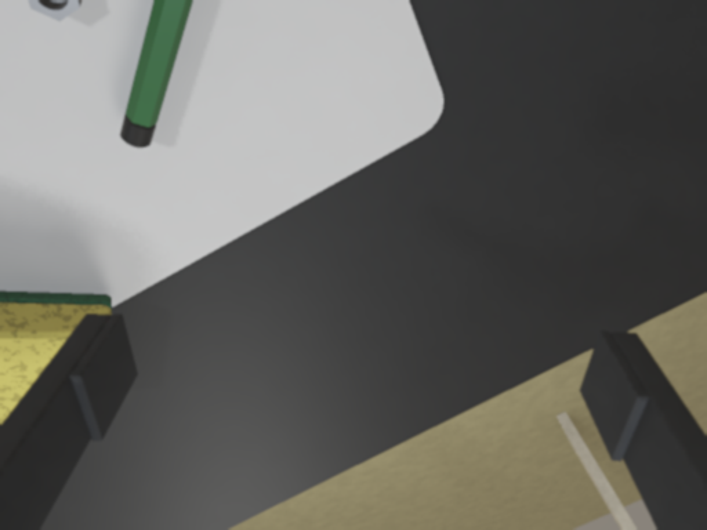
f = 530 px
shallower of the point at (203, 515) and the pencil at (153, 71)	pencil at (153, 71)
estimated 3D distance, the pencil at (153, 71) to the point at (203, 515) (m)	0.362
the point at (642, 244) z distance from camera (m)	0.314
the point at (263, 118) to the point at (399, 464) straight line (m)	2.282
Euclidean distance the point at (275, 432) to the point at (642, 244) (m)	0.261
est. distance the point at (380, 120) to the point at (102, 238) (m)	0.122
